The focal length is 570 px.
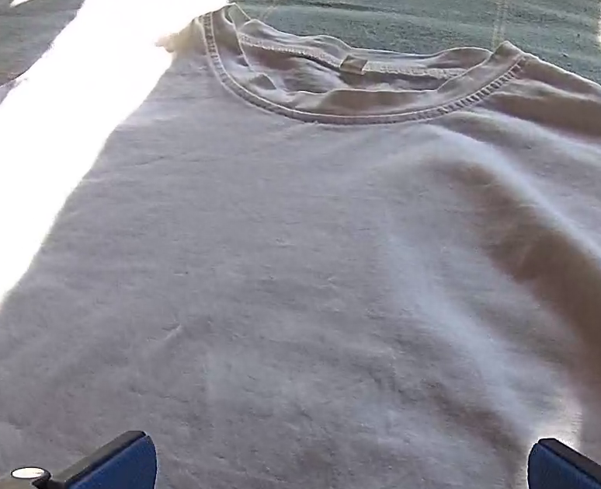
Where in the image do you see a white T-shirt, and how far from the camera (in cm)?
(364,276), 23.1 cm

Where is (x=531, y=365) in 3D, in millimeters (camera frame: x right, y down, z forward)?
(84, 43, 196)

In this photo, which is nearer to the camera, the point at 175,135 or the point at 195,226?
the point at 195,226

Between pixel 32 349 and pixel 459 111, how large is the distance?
23.7 cm

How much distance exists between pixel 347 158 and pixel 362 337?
3.89 inches

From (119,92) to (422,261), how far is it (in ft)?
0.738

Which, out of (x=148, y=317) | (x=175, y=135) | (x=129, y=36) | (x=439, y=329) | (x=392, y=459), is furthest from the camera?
(x=129, y=36)

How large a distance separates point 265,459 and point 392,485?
0.149 feet

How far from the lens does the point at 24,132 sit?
0.341 m

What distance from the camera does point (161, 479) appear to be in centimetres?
19.4

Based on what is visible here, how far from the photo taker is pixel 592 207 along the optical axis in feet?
0.780

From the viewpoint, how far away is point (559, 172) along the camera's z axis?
25.3 centimetres

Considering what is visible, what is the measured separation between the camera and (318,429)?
7.71 inches

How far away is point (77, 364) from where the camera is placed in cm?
22.8

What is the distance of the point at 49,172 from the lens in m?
0.309

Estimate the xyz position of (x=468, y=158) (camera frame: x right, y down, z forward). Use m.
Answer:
(0.077, -0.041, 0.259)

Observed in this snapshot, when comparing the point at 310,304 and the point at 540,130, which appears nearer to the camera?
the point at 310,304

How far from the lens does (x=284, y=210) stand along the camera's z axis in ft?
0.856
